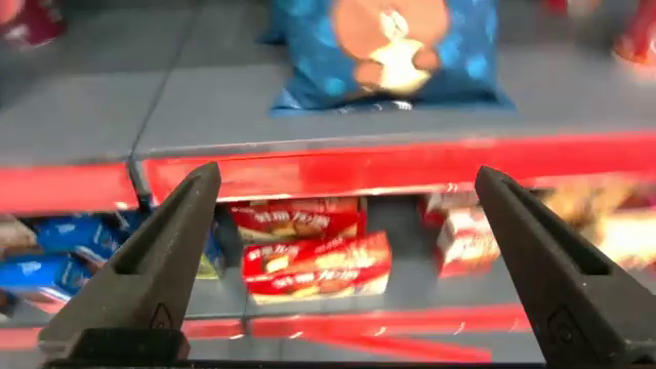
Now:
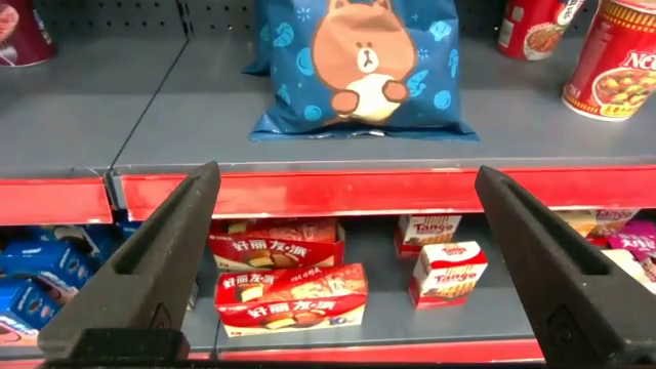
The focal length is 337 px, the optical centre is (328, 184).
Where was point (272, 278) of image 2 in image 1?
[296, 249]
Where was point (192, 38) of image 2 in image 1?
[203, 5]
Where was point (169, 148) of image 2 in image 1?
[188, 129]
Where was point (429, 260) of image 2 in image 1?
[454, 227]
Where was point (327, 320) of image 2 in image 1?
[351, 288]
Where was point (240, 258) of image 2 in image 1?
[263, 229]
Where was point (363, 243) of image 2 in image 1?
[386, 208]
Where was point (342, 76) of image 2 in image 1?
[366, 44]
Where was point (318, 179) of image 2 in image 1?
[342, 157]
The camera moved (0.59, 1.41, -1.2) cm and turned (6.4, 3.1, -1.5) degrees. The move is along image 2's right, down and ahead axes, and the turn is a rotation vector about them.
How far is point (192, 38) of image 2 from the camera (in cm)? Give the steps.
Same point in image 1: (203, 5)
Lens distortion: small
With the camera's turn undone = (203, 5) rotated by (-6.4, -3.1, 1.5) degrees = (193, 44)
Disparity in y = 44 - 38 = 6 px, too small to triangulate
Estimated depth ≈ 48.4 cm
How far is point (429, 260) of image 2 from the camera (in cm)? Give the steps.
Same point in image 1: (454, 227)
Lens distortion: small
With the camera's turn undone = (454, 227) rotated by (-6.4, -3.1, 1.5) degrees = (434, 268)
Disparity in y = 268 - 260 = 8 px, too small to triangulate
Estimated depth ≈ 57.0 cm
